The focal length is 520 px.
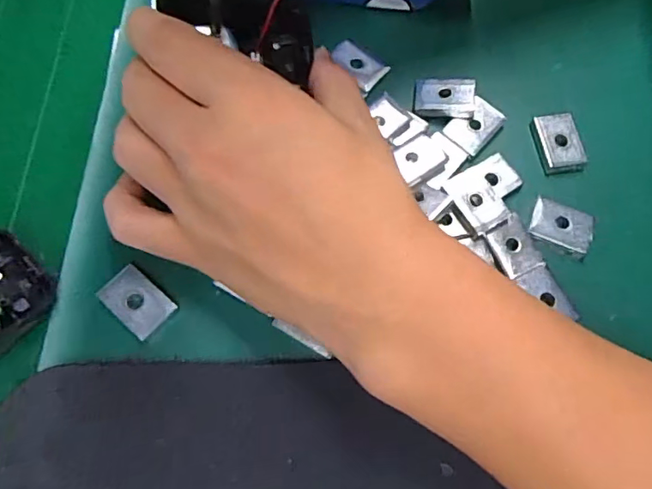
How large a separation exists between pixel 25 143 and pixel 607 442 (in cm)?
27.6

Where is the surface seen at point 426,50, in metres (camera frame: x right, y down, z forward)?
(0.052, -0.100, 0.269)

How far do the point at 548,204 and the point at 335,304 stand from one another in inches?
4.99

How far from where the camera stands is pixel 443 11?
0.277 m

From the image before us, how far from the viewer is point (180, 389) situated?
0.670ft

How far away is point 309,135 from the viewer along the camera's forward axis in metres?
0.171

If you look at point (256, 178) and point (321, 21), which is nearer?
point (256, 178)

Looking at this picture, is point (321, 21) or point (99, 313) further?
point (321, 21)

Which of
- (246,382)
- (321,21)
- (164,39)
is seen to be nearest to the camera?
(164,39)

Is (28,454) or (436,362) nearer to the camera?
(436,362)

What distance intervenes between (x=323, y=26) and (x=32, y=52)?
0.154 metres

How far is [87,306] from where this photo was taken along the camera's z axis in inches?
8.60

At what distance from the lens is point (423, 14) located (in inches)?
10.85

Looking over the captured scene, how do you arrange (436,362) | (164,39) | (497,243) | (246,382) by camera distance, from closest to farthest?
1. (436,362)
2. (164,39)
3. (246,382)
4. (497,243)

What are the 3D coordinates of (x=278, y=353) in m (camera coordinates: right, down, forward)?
(-0.020, 0.045, 0.216)

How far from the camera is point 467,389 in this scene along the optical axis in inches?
6.24

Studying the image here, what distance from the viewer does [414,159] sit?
9.28 inches

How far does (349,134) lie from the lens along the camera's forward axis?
18.0cm

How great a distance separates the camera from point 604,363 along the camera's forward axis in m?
0.157

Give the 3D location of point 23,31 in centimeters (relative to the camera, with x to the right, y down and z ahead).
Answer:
(-16.0, -11.3, 27.7)

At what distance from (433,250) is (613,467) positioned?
3.11 inches

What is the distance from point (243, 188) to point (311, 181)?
22 millimetres

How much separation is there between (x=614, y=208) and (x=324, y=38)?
161mm
